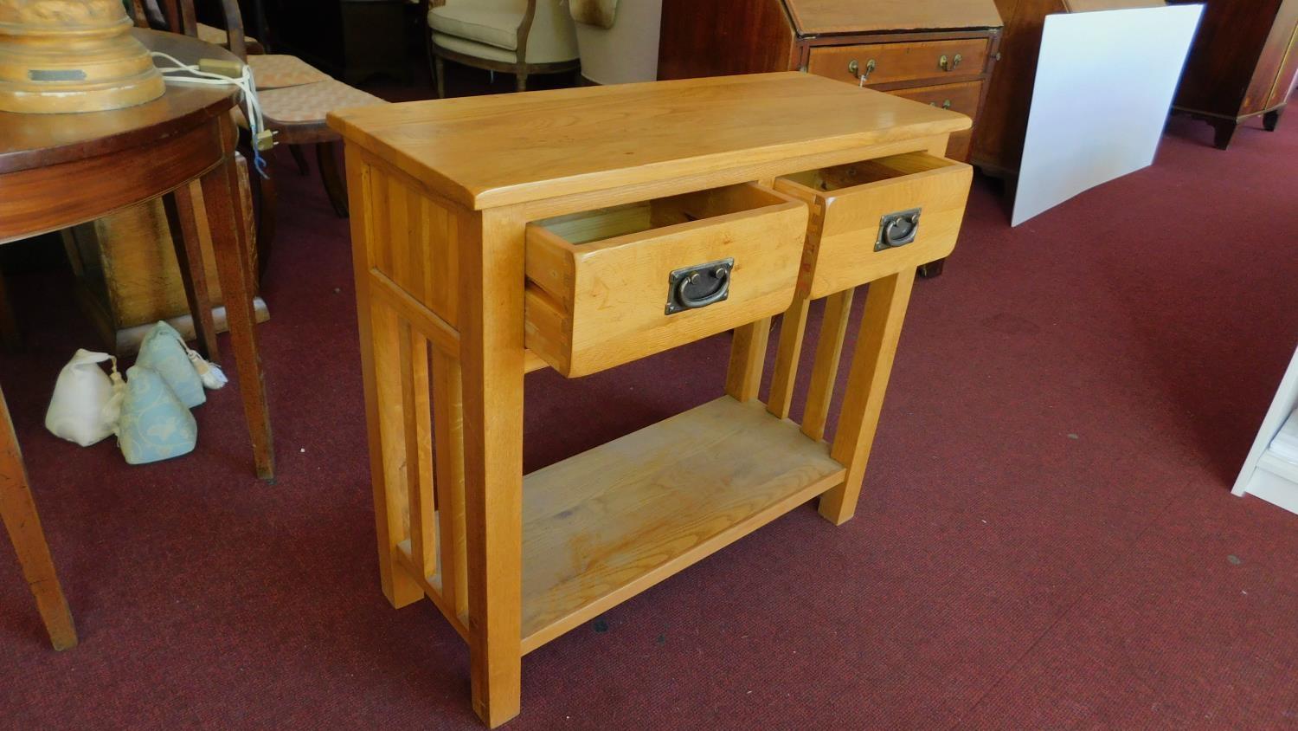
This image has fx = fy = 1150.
- How about the blue patterned fabric bag at pixel (x=153, y=419), does it exceed 0.3 ft across?
1) Yes
2) No
- 1
- What's the depth to the patterned cushion at pixel (x=311, y=101)?
1) 9.6 ft
2) 29.9 ft
3) 17.0 ft
4) 52.8 ft
- 1
- How long is the table top at pixel (x=630, y=134) from one end to the other?
1) 0.6 ft
2) 6.0 ft
3) 1.3 ft
4) 2.8 ft
- 4
- What's the white fabric bag at pixel (x=85, y=398)'s width?
1) 0.9 ft
2) 0.4 ft
- 2
